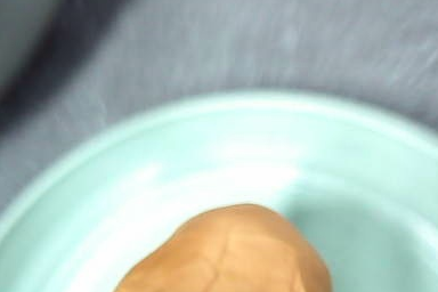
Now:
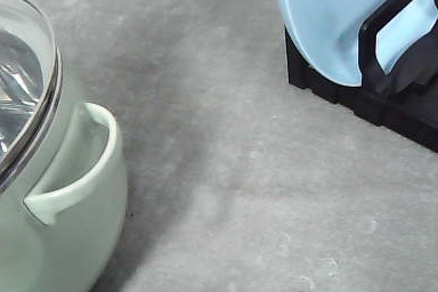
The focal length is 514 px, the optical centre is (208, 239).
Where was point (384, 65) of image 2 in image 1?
out of view
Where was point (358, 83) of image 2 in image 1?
out of view
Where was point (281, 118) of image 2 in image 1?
out of view
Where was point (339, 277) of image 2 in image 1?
out of view
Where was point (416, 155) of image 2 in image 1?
out of view
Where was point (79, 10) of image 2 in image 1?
out of view
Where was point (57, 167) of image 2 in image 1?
out of view
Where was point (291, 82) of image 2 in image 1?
out of view
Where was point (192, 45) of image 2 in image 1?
out of view
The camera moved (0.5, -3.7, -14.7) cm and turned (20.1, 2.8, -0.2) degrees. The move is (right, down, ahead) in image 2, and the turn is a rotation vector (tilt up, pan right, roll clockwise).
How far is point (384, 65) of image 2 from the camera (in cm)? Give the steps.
Match in image 1: out of view, so can't triangulate
Depth: about 40.7 cm
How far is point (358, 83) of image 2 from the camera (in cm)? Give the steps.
Match in image 1: out of view, so can't triangulate
Depth: about 39.2 cm
